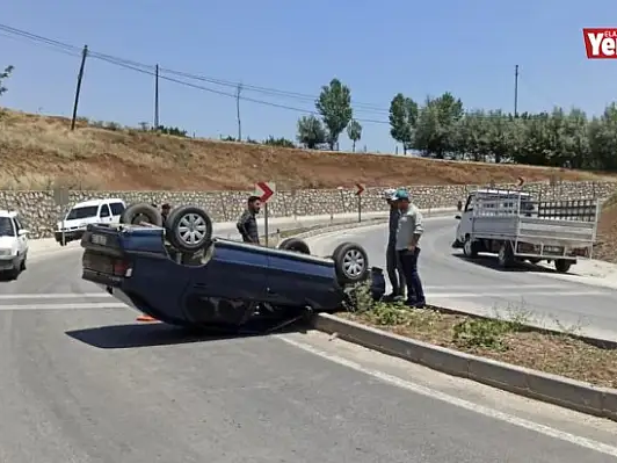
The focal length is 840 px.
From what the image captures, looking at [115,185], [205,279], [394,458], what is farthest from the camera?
[115,185]

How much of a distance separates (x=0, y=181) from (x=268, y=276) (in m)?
48.5

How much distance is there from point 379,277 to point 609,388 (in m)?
5.67

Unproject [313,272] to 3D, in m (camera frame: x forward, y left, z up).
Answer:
(11.31, -0.07, -0.55)

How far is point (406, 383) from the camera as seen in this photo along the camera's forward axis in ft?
26.2

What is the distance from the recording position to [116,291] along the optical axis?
1071 cm

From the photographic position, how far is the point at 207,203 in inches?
2347

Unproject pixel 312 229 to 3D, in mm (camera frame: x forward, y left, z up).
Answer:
(40665, -199, 112)

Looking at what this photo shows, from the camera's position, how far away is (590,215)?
86.3ft

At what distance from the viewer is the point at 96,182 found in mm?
63693

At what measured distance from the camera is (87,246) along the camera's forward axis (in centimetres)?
1076

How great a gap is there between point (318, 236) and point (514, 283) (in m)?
18.9

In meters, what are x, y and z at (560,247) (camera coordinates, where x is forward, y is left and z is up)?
(24.62, -7.47, -0.48)

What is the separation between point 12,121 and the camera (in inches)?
2825

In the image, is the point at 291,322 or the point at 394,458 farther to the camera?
the point at 291,322

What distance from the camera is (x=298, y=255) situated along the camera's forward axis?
1124 centimetres

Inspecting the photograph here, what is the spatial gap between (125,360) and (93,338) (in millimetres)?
1734

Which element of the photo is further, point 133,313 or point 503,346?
point 133,313

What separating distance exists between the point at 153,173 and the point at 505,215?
5029 cm

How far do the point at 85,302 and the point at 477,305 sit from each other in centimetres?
699

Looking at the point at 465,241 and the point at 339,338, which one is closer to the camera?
the point at 339,338

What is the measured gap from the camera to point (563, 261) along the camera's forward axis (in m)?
25.1

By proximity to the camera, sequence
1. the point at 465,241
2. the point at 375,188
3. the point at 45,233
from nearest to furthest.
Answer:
the point at 465,241 → the point at 45,233 → the point at 375,188
